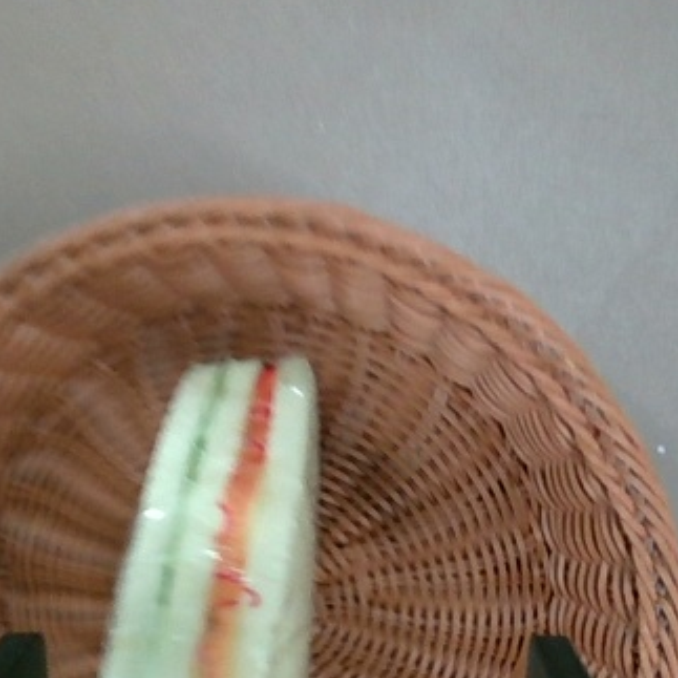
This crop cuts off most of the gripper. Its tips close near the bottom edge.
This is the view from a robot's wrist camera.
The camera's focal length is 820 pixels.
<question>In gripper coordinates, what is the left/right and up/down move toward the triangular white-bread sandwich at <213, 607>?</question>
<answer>left 2.7cm / down 2.0cm</answer>
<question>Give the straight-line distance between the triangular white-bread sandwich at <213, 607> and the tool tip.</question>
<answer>7.1cm</answer>
